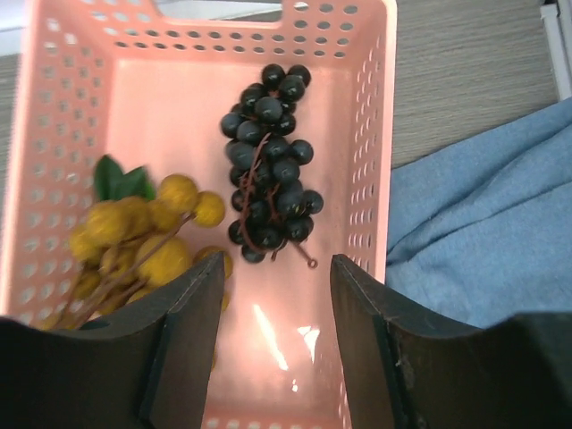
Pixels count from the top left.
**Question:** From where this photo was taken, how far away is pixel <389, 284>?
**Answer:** About 241 millimeters from the camera.

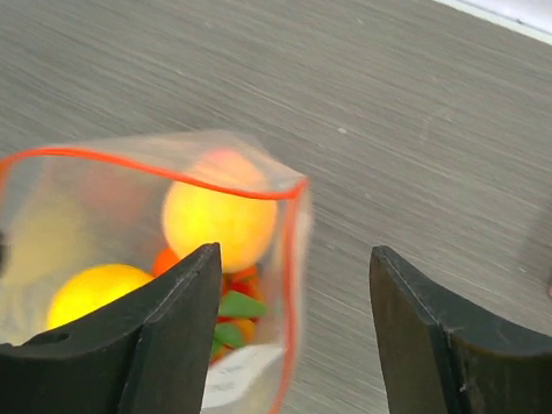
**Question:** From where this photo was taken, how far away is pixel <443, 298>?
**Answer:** About 95 millimeters from the camera.

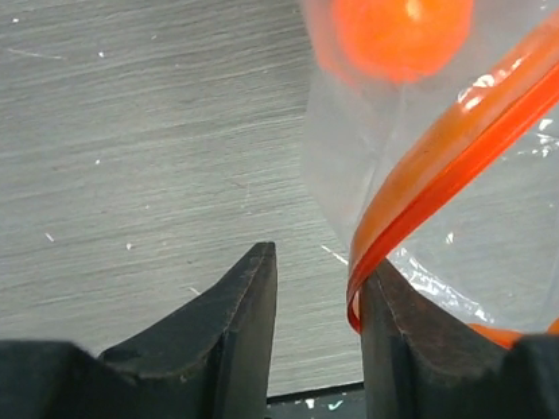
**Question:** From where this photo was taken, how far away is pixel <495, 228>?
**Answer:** About 390 millimeters from the camera.

